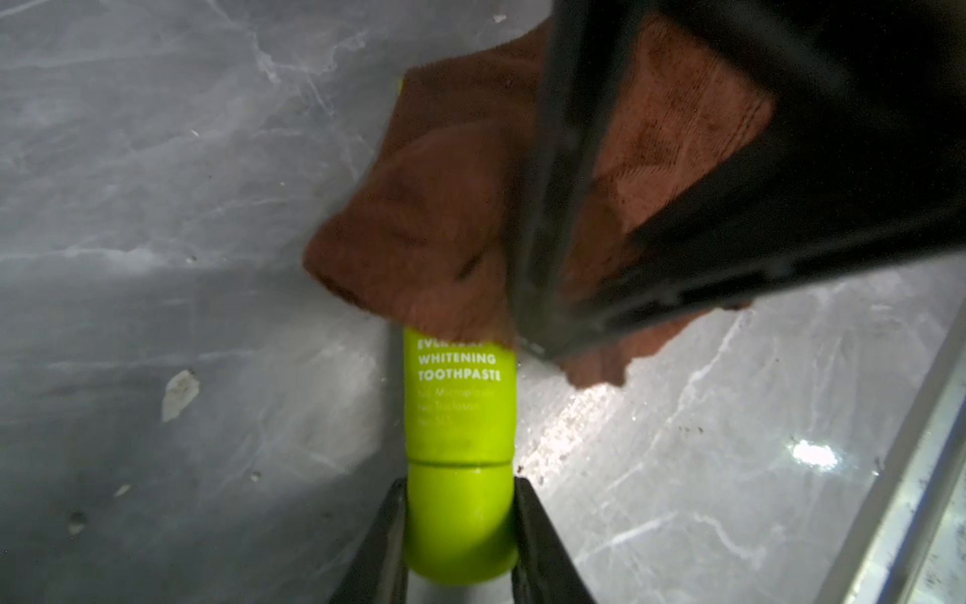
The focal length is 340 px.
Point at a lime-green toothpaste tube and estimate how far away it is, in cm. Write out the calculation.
Pixel: (461, 378)
Edges: (407, 456), (512, 456)
Size in the image = 512 − 407 = 105 px
Actual size ≈ 2.8 cm
Depth = focal length × actual size ÷ size in the image = 340 × 2.8 ÷ 105 = 9.1 cm
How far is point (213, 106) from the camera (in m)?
0.118
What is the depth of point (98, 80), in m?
0.113
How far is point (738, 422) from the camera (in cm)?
12.8
